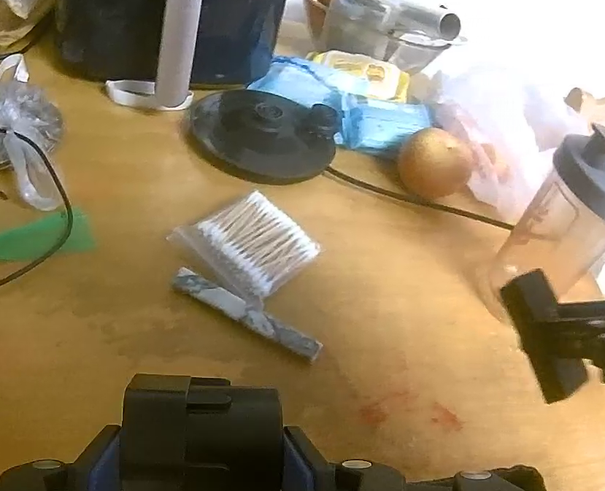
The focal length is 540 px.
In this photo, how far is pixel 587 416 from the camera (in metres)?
0.45

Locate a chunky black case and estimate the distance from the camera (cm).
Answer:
(201,449), 12.3 cm

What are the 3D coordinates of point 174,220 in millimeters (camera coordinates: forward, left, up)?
(445, 106, 22)

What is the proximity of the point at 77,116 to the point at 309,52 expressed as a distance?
0.37 metres

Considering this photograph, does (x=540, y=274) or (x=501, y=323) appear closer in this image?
(x=540, y=274)

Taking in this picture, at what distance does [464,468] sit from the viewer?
36.7 cm

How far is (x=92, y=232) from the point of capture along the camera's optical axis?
0.41 metres

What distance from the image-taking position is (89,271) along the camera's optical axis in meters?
0.38

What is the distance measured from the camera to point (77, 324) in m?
0.35

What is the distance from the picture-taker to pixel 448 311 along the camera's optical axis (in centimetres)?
47.3

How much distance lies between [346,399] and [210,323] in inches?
4.42

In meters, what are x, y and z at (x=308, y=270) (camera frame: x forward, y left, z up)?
(0.452, -0.005, -0.020)

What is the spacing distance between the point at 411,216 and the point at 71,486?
49.3cm

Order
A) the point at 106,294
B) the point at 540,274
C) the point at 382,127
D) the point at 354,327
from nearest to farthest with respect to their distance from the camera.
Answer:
1. the point at 540,274
2. the point at 106,294
3. the point at 354,327
4. the point at 382,127

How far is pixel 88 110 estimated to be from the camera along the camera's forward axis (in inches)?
20.46

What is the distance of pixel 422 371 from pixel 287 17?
62.8cm

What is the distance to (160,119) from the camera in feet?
1.77

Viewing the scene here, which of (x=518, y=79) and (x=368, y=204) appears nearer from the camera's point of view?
(x=368, y=204)
